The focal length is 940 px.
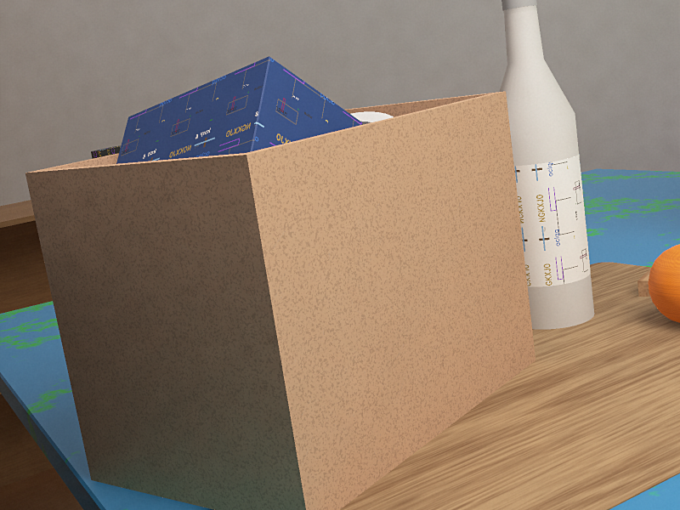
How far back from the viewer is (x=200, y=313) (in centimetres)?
55.2

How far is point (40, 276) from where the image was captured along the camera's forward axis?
205.9 cm

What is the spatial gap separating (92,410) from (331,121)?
0.836ft

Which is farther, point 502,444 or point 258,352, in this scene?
point 502,444

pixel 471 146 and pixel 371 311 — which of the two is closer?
pixel 371 311

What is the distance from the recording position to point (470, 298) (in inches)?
27.07

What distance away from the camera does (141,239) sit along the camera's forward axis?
0.568 metres

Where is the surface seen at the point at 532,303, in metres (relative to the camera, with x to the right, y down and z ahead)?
(0.174, 0.043, 0.849)

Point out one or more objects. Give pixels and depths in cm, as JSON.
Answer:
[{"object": "bottle", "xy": [546, 178], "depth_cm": 81.9}]

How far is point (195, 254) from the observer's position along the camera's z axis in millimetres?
542

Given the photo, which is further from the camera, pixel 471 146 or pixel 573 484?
pixel 471 146

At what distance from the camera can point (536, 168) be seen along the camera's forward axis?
2.684ft

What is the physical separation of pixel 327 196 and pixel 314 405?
0.122 metres

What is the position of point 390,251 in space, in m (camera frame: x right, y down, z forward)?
(0.033, -0.002, 0.606)

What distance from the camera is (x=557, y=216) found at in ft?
2.710

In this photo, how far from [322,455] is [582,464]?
0.161 m

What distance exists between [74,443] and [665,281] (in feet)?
1.634

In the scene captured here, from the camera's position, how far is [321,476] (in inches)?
21.69
